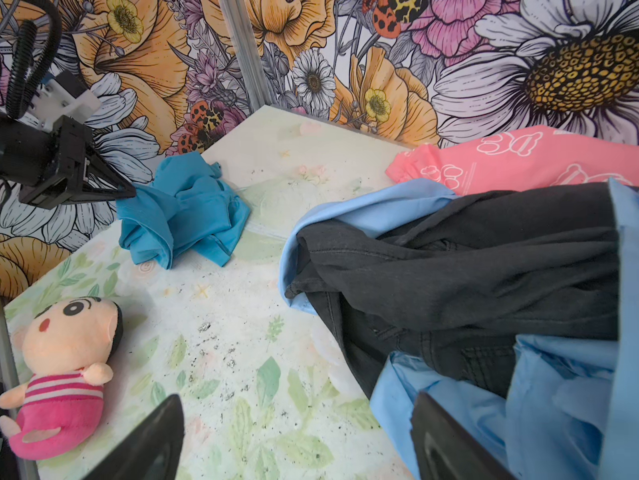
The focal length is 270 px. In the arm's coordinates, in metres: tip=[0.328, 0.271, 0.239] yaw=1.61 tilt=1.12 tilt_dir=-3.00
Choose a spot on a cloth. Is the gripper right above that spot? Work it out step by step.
Cloth: pixel (181, 214)
Spot straight below the gripper: (344, 447)
Gap right in the picture ≈ -0.243 m
Gap up in the picture ≈ 0.318 m
Picture right, in the arm's axes = (cos(yaw), sin(yaw)) = (cos(1.61), sin(1.61)) = (-0.039, 0.999)
Picture up, in the arm's axes = (-sin(yaw), cos(yaw)) = (-0.999, -0.039)
Move = gap right · picture right + gap up · picture up = -0.243 · (-0.039, 0.999) + 0.318 · (-0.999, -0.039) = (-0.308, -0.255) m
Goal = tip + move = (0.328, 0.271) + (-0.308, -0.255) = (0.020, 0.016) m
Distance to move = √((-0.308)² + (-0.255)²) = 0.400 m
Lined up (within 0.02 m)? 0.400 ≥ 0.02, so no
